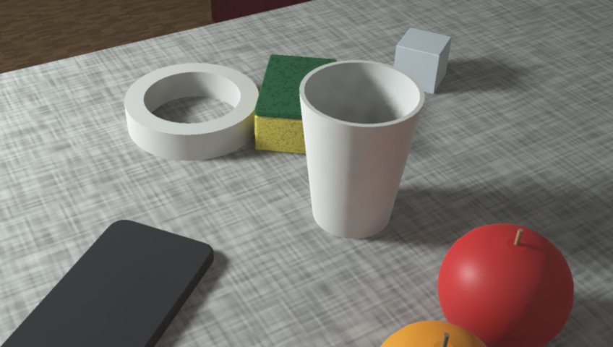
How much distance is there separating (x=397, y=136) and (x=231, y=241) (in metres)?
0.133

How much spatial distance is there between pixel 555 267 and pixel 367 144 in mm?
125

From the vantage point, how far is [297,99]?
0.559 metres

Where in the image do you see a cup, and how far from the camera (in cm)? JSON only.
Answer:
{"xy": [355, 152], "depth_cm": 44.0}

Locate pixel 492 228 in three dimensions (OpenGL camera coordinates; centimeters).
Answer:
(10.3, -3.1, -41.0)

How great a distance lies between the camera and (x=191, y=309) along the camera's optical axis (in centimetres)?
44.3

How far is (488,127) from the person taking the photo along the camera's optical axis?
1.982 ft

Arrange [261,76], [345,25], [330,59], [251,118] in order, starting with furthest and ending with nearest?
[345,25]
[261,76]
[330,59]
[251,118]

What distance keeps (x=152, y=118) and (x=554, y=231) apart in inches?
11.91

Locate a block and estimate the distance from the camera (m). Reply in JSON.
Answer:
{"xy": [423, 57], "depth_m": 0.625}

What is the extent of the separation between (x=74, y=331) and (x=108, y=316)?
0.80 inches

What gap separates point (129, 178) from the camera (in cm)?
53.9

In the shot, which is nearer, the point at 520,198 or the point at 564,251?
the point at 564,251

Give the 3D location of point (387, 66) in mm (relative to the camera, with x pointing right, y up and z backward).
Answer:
(53, 70, -481)

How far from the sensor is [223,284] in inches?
18.09

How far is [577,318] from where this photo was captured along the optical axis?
0.446 m

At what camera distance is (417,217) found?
51.4cm

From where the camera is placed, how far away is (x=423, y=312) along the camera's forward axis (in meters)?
0.446

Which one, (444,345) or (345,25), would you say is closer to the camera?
(444,345)
